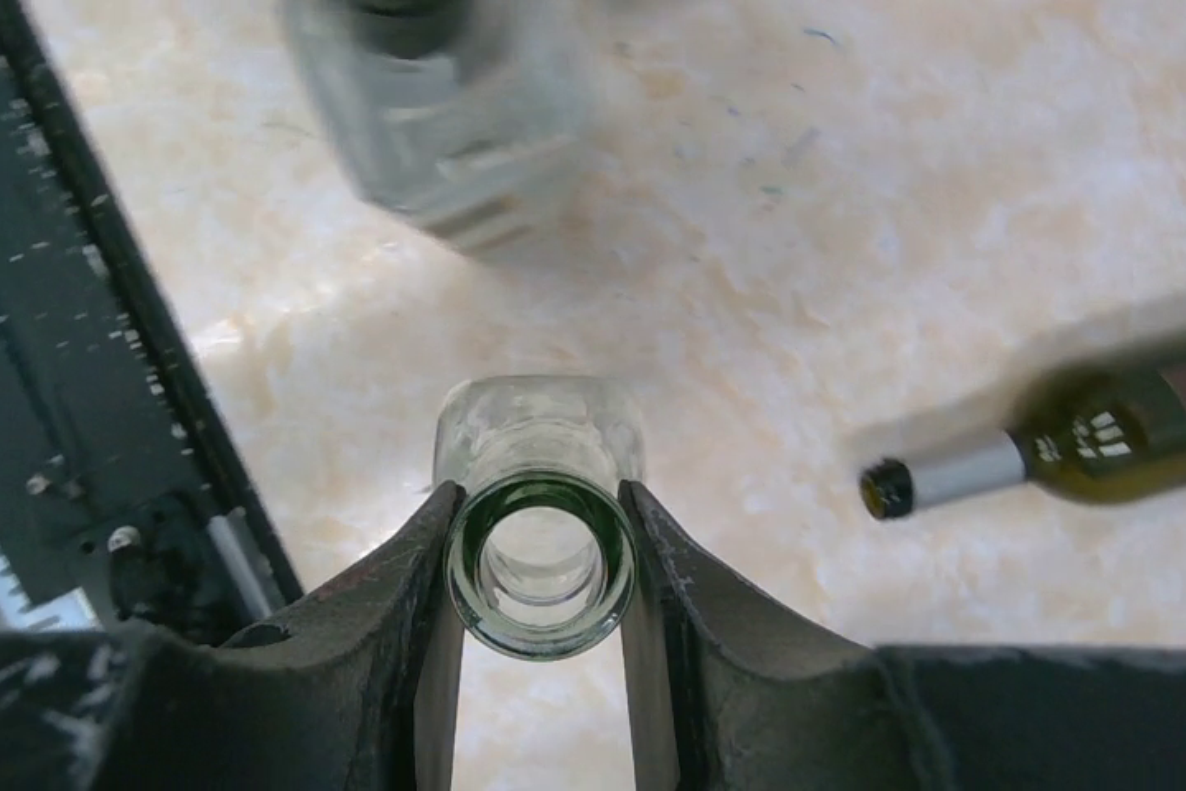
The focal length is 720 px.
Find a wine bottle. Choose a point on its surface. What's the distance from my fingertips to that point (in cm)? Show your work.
Where the fingertips would meet: pixel (548, 499), depth ≈ 14.9 cm
Wine bottle: pixel (1127, 432), depth ≈ 32.3 cm
Ahead = object depth − fingertip depth = 32.3 − 14.9 = 17.4 cm
Right of the fingertips ≈ 26.1 cm
Down from the fingertips ≈ -0.6 cm
Total distance = √(ahead² + right² + down²) = √(17.4² + 26.1² + (-0.6)²) = 31.4 cm
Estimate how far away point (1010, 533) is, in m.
0.392
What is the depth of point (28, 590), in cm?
37.2
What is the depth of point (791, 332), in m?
0.375
